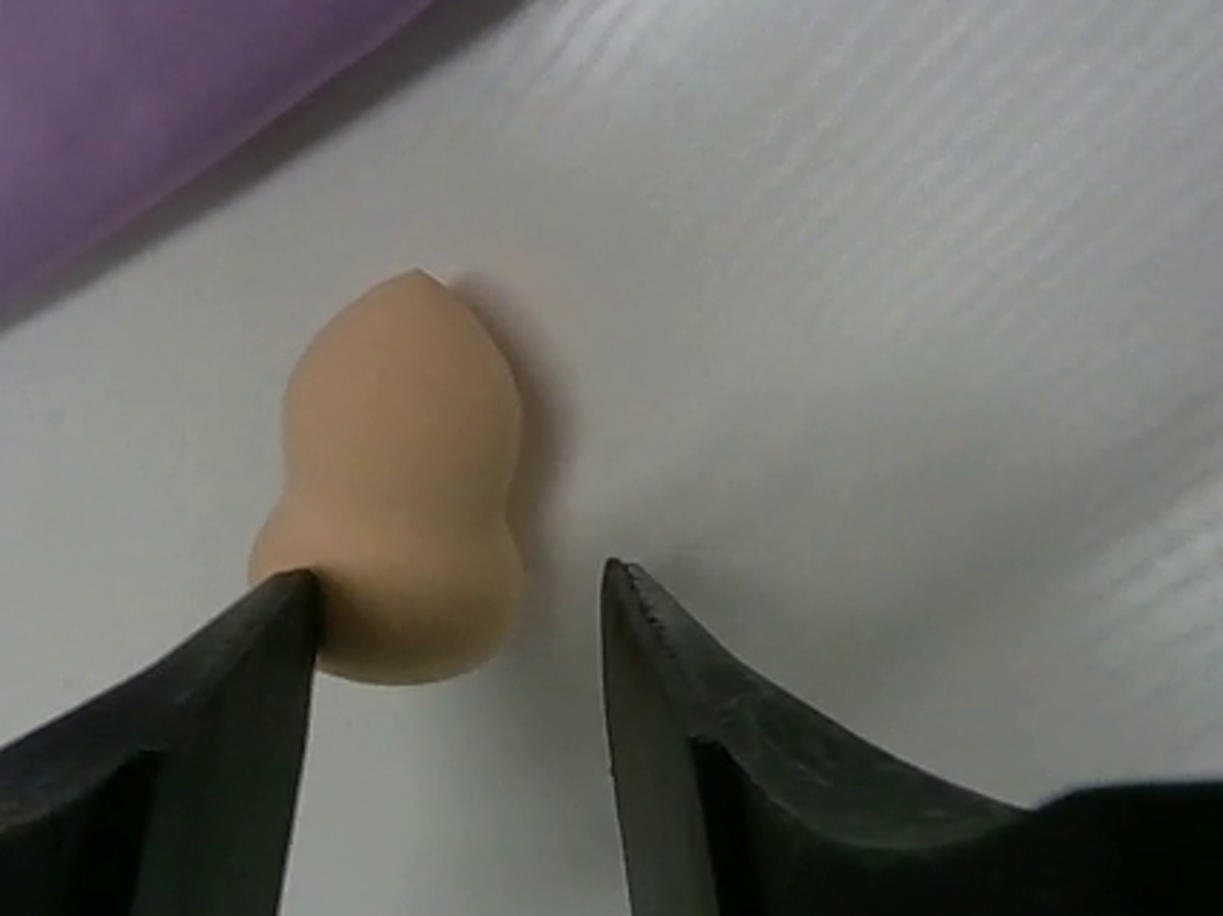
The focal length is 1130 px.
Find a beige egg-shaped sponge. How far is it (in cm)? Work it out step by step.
Location: (393, 479)
Edge pixels: (364, 680), (448, 285)
Size in the image = √((448 - 364)² + (680 - 285)²) = 404 px
True size ≈ 5.5 cm
Depth = focal length · true size / size in the image = 1130 · 5.5 / 404 = 15.4 cm
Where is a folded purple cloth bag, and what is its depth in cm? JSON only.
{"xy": [9, 38], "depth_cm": 15.5}
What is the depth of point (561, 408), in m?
0.168
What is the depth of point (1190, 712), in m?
0.151
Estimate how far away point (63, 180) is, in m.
0.164
